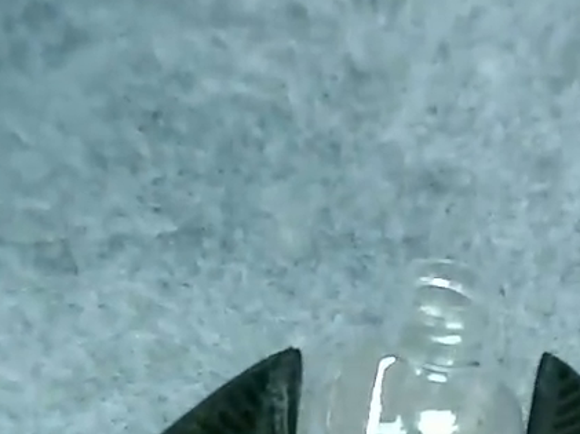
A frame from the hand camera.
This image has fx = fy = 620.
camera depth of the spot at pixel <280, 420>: 4.4 inches
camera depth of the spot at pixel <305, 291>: 5.3 inches
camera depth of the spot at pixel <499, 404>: 5.2 inches
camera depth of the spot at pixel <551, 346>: 5.1 inches
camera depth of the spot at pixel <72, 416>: 6.2 inches
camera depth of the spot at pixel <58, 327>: 5.7 inches
